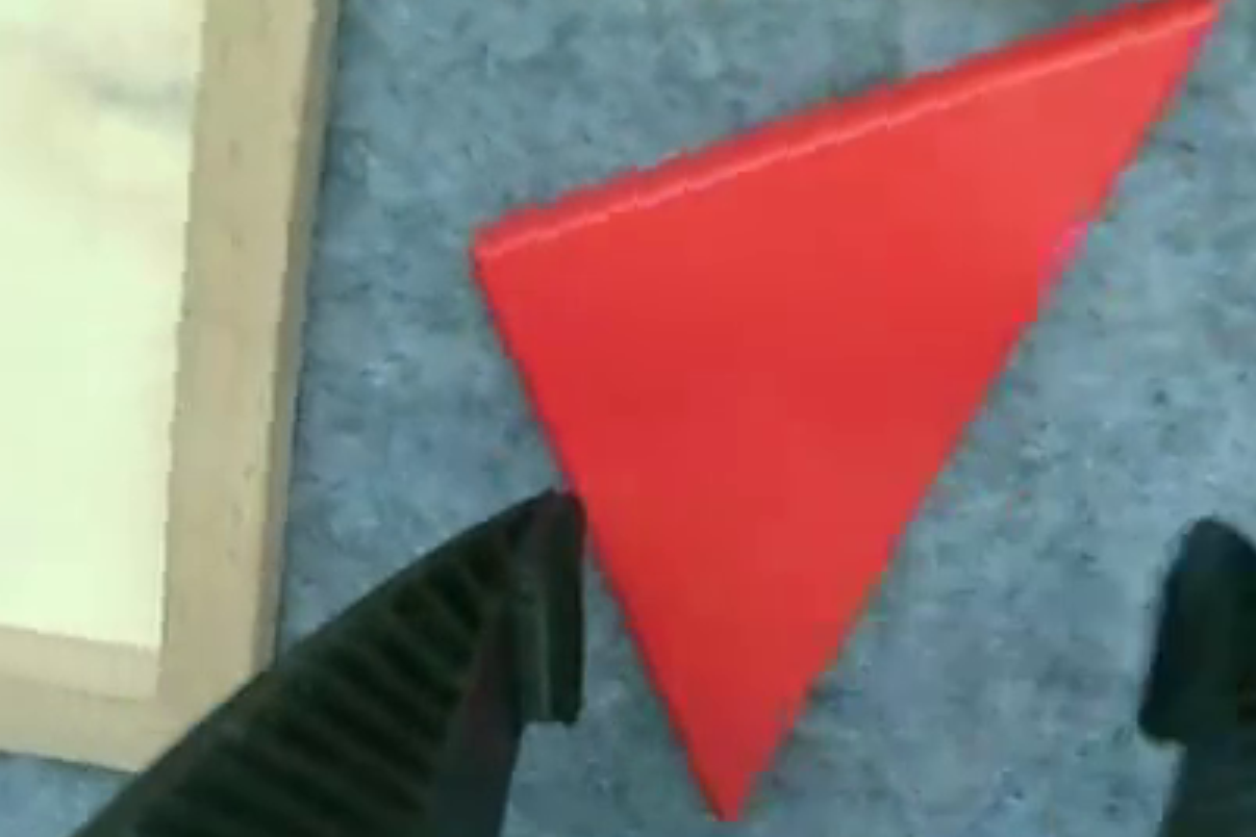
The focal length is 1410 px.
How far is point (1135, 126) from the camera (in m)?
0.124
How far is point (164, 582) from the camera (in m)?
0.139
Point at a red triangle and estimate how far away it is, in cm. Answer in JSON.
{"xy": [757, 332], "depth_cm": 13.0}
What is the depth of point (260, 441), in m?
0.134
